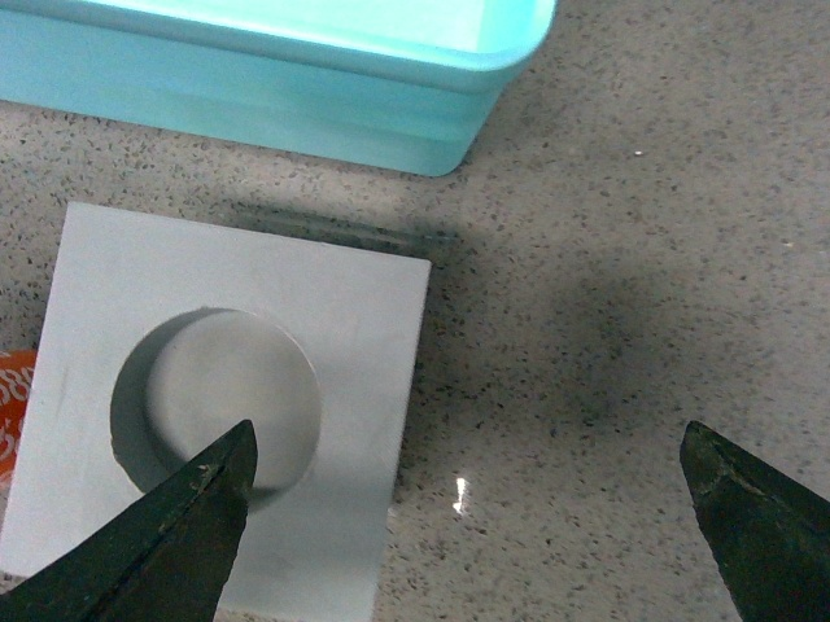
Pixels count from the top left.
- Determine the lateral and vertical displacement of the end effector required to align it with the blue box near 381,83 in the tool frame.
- Move 0.6 inches to the left and 2.3 inches up.
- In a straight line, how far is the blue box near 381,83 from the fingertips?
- Estimated at 3.1 inches.
